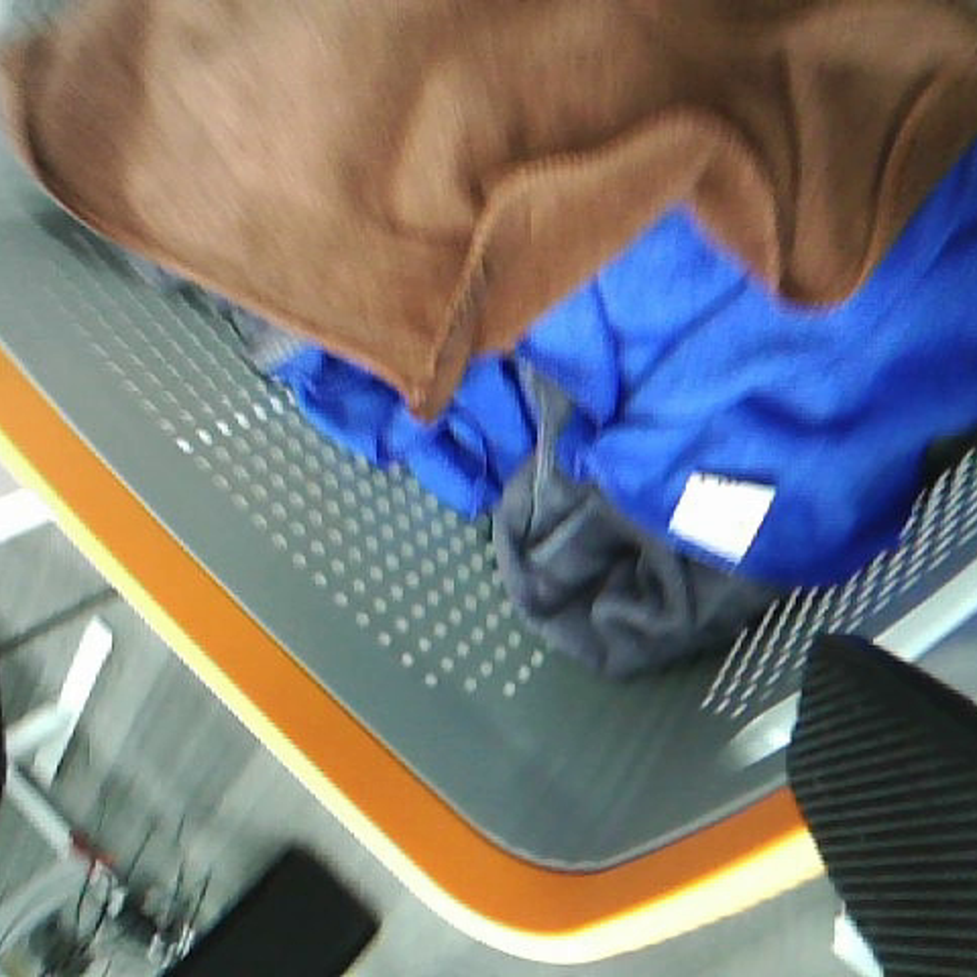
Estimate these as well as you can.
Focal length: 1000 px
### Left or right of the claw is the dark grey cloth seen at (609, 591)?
right

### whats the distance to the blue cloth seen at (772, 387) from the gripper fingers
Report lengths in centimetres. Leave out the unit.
21.6

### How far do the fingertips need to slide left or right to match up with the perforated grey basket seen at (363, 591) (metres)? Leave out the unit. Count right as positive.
-0.010

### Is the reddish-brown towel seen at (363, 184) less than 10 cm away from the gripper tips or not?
no

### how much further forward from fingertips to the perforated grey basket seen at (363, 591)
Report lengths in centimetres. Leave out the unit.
20.6

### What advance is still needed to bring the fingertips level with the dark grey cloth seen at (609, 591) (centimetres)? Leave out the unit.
20.4

